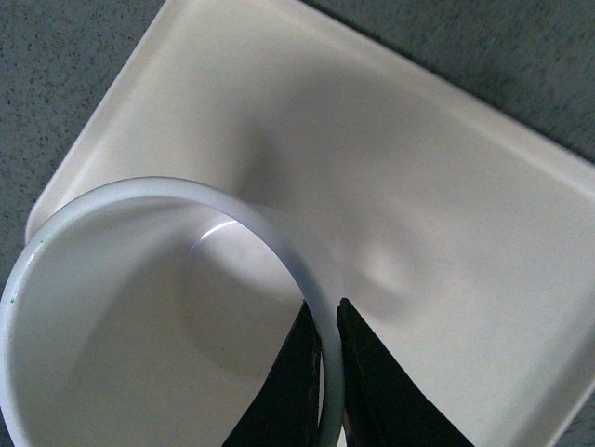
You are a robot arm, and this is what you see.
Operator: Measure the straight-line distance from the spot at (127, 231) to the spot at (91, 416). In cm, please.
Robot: 5.7
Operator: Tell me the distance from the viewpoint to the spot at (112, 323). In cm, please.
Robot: 13.3
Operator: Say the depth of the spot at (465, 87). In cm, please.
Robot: 21.2
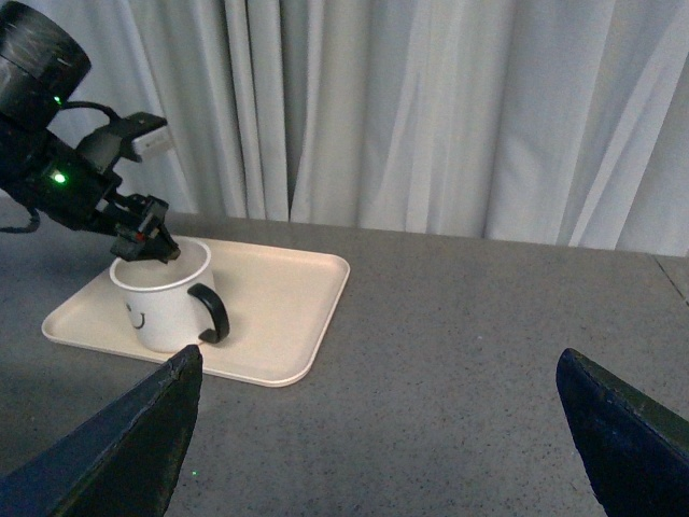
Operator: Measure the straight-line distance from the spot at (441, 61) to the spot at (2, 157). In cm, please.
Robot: 44.2
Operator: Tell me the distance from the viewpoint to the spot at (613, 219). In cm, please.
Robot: 56.4
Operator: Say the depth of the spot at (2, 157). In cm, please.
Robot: 31.9
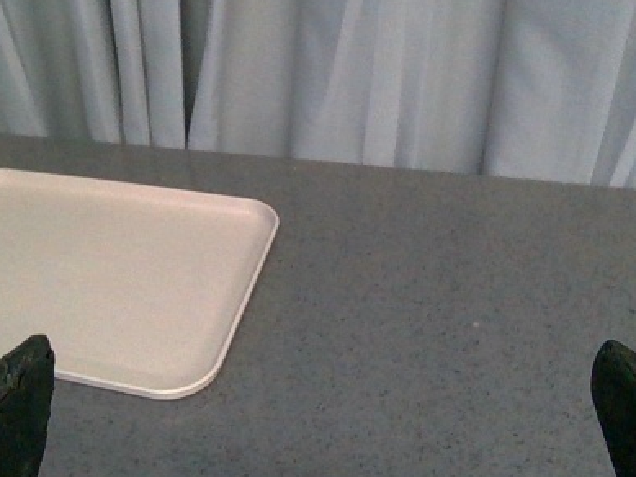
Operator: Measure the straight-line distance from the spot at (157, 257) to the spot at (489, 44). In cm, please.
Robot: 34.8
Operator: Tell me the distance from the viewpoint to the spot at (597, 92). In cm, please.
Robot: 56.1
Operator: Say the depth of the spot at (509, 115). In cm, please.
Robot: 60.1
